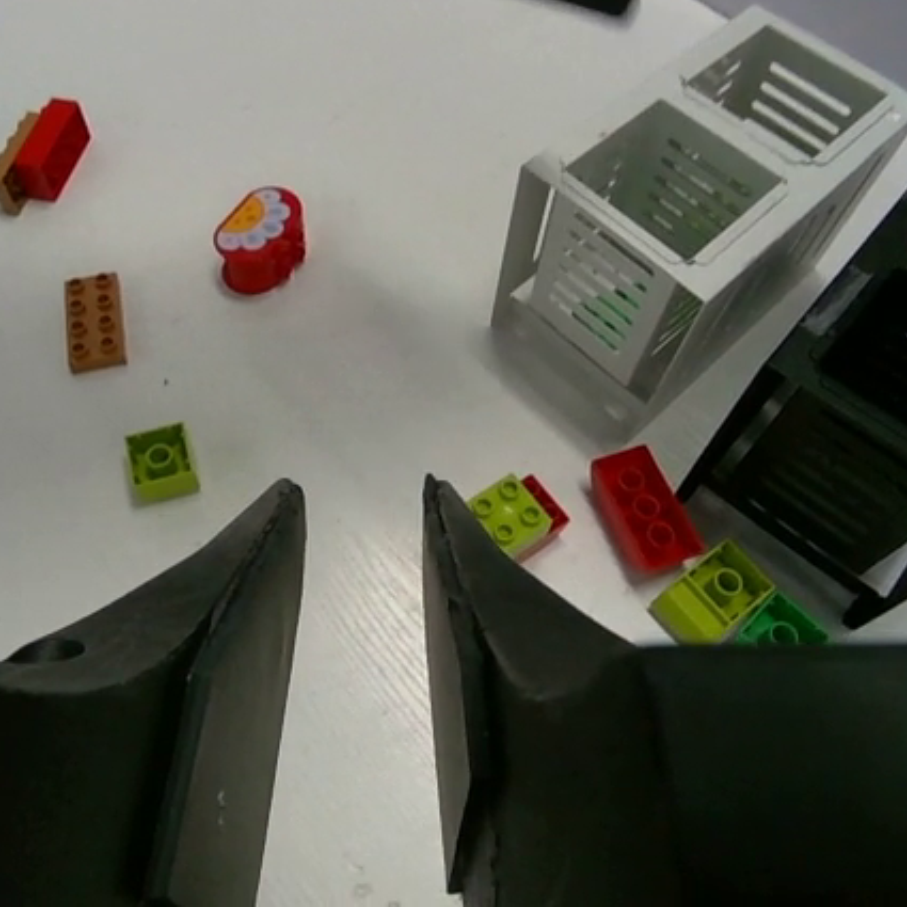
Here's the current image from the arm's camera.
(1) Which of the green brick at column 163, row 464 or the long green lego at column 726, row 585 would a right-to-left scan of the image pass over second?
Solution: the green brick
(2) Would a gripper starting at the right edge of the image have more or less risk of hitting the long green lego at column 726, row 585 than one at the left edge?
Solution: more
